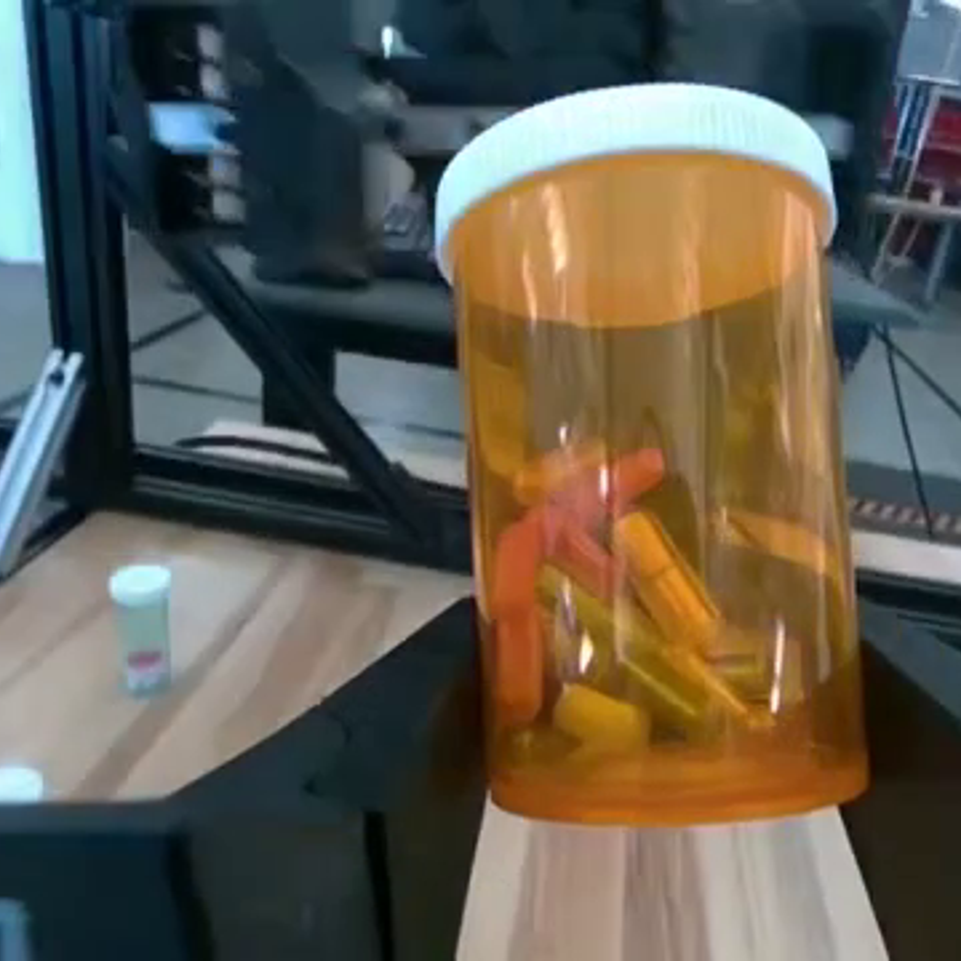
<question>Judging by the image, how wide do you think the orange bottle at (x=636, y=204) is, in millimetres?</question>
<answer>39 millimetres wide.</answer>
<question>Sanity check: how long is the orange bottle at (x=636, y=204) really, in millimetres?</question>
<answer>Maybe 71 millimetres.</answer>
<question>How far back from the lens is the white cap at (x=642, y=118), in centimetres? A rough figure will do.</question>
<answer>The camera is 9 centimetres from the white cap at (x=642, y=118).</answer>
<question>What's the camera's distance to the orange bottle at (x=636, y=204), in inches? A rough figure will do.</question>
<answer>Depth: 3 inches.</answer>
